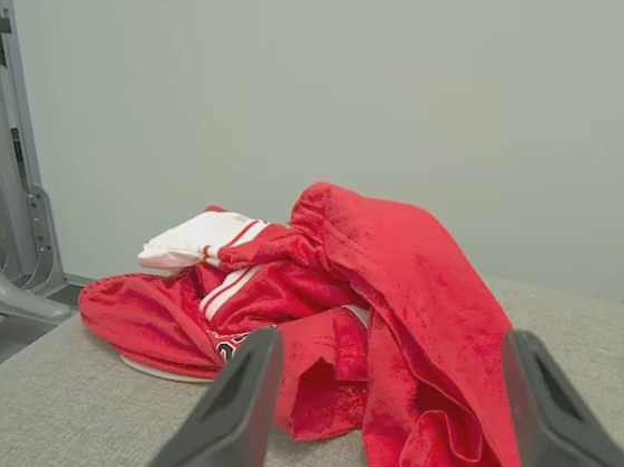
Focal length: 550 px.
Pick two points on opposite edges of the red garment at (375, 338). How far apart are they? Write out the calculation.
Actual size ≈ 14.6 cm
Opposite edges: (303, 439), (450, 237)
Apparent size = √((450 − 303)² + (439 − 237)²) = 250 px
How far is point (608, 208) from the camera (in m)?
0.75
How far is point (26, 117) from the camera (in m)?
0.88
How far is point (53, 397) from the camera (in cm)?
31.0
